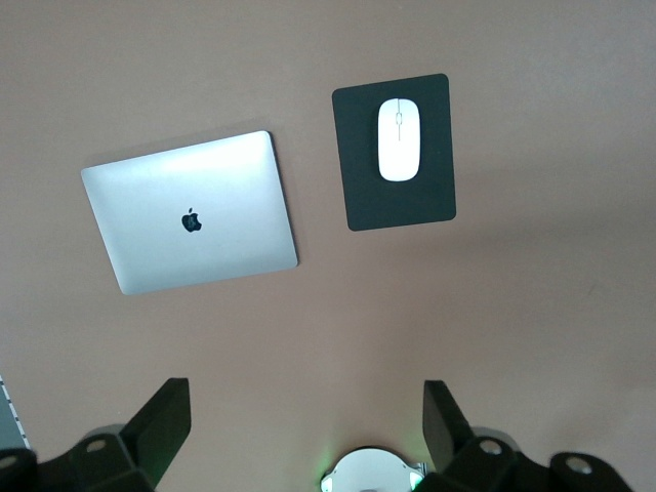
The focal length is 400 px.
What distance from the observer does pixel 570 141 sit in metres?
0.56

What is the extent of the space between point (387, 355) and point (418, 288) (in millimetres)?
129

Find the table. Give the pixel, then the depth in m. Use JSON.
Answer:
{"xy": [190, 223], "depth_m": 0.621}

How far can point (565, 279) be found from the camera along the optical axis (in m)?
0.62

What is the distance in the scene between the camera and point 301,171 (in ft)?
1.97

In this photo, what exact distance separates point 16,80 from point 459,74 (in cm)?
64.9

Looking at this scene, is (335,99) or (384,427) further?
(384,427)

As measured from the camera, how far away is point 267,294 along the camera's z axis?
0.66m

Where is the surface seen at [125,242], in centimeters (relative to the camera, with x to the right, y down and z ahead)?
(-33.2, -1.3, 63.9)

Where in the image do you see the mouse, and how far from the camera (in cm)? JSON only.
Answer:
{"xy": [399, 139], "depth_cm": 55.5}

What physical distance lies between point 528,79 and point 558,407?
21.15 inches

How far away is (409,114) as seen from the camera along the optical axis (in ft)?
1.80

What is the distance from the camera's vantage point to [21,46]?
0.58 meters

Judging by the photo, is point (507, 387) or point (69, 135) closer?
point (69, 135)

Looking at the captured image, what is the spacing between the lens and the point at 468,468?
96 millimetres

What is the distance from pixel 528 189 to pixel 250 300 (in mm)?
466

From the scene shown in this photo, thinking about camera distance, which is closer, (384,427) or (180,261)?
(180,261)

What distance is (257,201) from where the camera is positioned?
1.981 ft

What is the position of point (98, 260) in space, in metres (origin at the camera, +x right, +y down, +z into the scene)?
(-0.387, 0.017, 0.657)
